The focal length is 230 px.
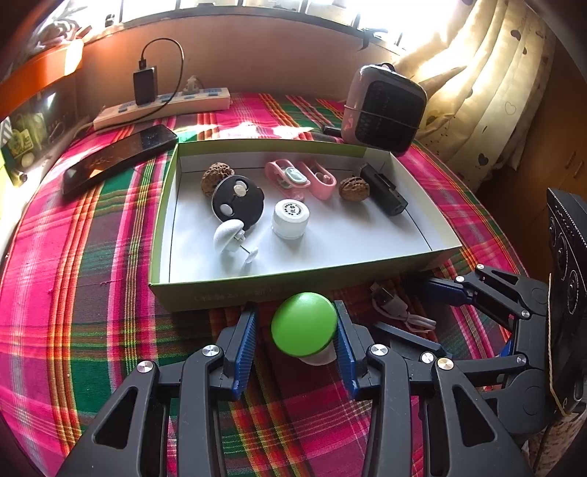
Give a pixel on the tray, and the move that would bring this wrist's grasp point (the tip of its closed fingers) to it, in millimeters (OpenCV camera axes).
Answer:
(257, 290), offset (-20, -12, -8)

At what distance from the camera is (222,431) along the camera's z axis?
0.293ft

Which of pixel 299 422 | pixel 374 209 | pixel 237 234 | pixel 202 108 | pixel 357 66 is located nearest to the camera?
pixel 299 422

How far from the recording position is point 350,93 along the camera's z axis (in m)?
0.246

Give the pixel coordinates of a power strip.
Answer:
(168, 109)

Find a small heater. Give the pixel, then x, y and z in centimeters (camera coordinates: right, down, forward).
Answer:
[385,108], at (12.5, -19.0, 24.5)

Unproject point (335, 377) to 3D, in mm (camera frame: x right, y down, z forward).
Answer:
(26, 78, 120)

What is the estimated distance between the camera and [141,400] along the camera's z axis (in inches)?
1.86

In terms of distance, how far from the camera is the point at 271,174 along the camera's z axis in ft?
0.671

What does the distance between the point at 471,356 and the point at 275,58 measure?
609mm

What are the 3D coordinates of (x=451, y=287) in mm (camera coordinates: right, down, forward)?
(115, 28, 134)

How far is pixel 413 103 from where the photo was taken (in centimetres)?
23.3

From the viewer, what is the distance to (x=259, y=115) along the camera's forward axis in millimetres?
326

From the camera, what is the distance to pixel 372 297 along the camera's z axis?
0.517 feet

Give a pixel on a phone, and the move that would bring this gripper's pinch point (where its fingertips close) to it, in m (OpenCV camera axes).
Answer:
(117, 158), offset (-0.201, -0.139, 0.055)

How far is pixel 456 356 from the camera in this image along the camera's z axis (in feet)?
0.453

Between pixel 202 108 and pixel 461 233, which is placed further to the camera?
pixel 202 108

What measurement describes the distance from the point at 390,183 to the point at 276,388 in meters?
0.215

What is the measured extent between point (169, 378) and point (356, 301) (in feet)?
0.420

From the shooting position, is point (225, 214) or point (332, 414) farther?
point (225, 214)

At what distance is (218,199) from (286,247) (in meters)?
0.062
